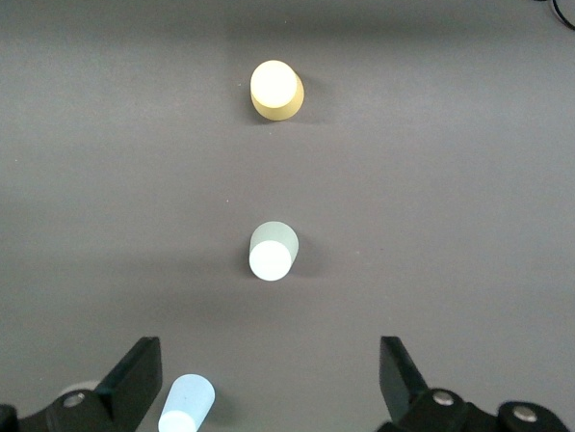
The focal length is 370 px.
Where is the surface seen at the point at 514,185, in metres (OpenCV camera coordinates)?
(0.339, -0.045, 0.551)

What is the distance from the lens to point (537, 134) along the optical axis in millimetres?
538

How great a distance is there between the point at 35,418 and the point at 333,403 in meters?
0.60

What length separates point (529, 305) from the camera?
1.911ft

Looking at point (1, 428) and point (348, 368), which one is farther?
point (348, 368)

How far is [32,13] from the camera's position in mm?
533

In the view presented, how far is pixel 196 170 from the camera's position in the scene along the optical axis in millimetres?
563

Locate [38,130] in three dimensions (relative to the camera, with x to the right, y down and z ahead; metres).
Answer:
(-0.379, -0.129, 0.561)

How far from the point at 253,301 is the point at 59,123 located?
0.40m

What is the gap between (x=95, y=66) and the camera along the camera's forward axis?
0.54m

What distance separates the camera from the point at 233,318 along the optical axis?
0.60 meters

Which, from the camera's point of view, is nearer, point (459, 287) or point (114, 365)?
point (459, 287)

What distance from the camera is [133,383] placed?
125 millimetres

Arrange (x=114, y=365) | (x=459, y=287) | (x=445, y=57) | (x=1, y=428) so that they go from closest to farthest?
(x=1, y=428) < (x=445, y=57) < (x=459, y=287) < (x=114, y=365)

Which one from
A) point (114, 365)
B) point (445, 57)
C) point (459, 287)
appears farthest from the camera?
point (114, 365)

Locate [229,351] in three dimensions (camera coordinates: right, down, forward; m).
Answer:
(-0.096, 0.224, 0.613)

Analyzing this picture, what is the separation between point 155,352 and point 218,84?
46.7cm

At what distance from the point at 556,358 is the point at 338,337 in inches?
13.94

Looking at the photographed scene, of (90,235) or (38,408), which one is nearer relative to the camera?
(90,235)

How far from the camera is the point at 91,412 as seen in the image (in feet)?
0.33

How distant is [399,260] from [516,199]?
196 millimetres

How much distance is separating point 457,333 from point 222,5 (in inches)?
24.08

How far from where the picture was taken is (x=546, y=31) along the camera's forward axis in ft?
1.69
